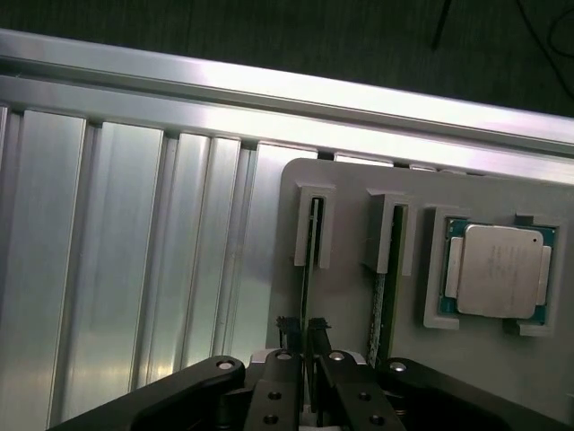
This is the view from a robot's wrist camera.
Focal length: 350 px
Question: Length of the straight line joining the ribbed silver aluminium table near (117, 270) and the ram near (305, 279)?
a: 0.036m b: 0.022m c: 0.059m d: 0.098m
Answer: d

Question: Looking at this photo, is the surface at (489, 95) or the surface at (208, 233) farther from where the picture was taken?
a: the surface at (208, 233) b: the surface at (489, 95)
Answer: b

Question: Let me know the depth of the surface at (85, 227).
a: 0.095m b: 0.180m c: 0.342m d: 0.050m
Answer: b

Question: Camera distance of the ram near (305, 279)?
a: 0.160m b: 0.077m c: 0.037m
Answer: a

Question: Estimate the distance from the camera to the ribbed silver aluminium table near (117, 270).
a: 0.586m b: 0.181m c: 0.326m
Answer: b

